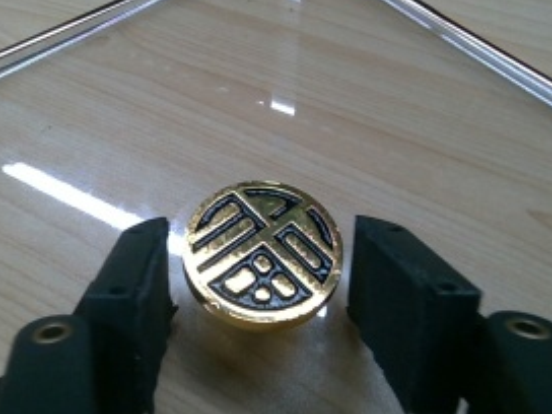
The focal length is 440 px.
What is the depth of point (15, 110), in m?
0.149
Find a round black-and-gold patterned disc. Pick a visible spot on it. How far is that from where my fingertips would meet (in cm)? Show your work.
Where the fingertips would meet: pixel (257, 244), depth ~ 11.2 cm
Round black-and-gold patterned disc: pixel (262, 252), depth ~ 8.4 cm
Ahead = object depth - fingertip depth = 8.4 - 11.2 = -2.8 cm
Right of the fingertips ~ -0.1 cm
Down from the fingertips ~ 0.0 cm
Straight-line distance = sqrt(ahead**2 + right**2 + down**2) = sqrt((-2.8)**2 + (-0.1)**2 + 0.0**2) = 2.8 cm
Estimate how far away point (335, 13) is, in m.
0.177
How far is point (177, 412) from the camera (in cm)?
10.0
